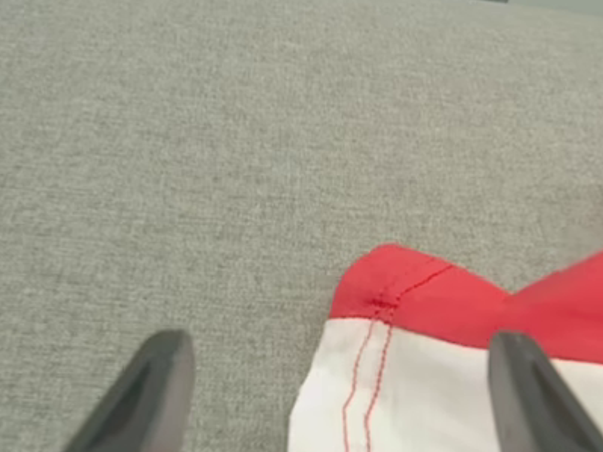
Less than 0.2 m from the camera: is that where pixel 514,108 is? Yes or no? no
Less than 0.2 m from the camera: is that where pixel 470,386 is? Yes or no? yes
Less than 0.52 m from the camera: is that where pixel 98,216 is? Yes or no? yes
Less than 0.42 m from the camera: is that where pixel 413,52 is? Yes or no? yes
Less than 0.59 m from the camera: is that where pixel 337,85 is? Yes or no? yes
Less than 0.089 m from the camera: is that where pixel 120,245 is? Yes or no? no
